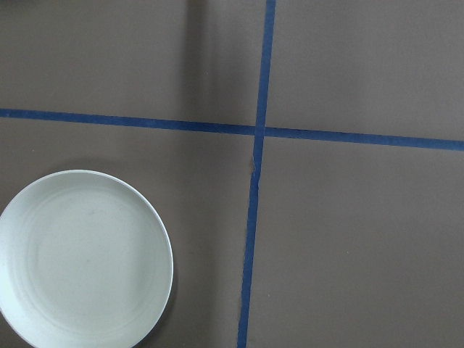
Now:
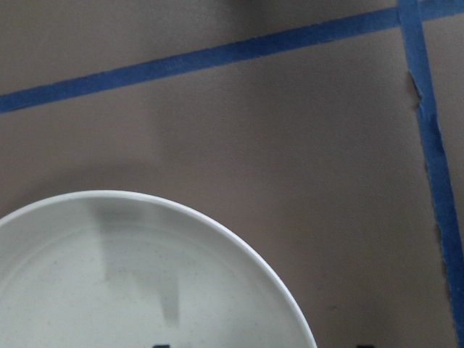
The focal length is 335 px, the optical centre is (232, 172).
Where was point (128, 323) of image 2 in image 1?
[96, 236]
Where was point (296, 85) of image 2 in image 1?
[202, 148]
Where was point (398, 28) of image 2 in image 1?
[253, 136]
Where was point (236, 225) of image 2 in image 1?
[158, 204]
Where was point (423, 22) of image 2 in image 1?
[265, 136]
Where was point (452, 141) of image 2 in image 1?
[263, 192]
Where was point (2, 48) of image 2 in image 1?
[71, 90]
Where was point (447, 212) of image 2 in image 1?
[252, 224]
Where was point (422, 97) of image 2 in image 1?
[255, 169]
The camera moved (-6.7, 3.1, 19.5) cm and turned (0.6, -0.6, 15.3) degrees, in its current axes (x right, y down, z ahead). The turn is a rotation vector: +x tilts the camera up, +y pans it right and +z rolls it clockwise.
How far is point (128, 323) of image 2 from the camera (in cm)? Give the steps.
Same point in image 1: (96, 236)
Lens distortion: small
Corrected for the turn = (96, 236) rotated by (-0.6, 0.6, -15.3) degrees = (122, 272)
Shift in y = 272 - 323 = -51 px
Pixels from centre = 272 - 172 = 100 px
Depth = (focal length · move down - pixels from centre · move ahead) / shift = (335 · 3.1 - 100 · 19.5) / (-51) = (1038.5 - 1950) / (-51) = -911.5 / (-51) = 17.9 cm
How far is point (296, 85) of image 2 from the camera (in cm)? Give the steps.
Same point in image 1: (202, 148)
Lens distortion: small
Corrected for the turn = (202, 148) rotated by (-0.6, 0.6, -15.3) degrees = (201, 160)
Shift in x = 201 - 296 = -95 px
Pixels from centre = 201 - 232 = -31 px
Depth = (focal length · move right - pixels from centre · move ahead) / shift = (335 · (-6.7) - (-31) · 19.5) / (-95) = (-2244.5 - (-604.5)) / (-95) = -1640 / (-95) = 17.3 cm
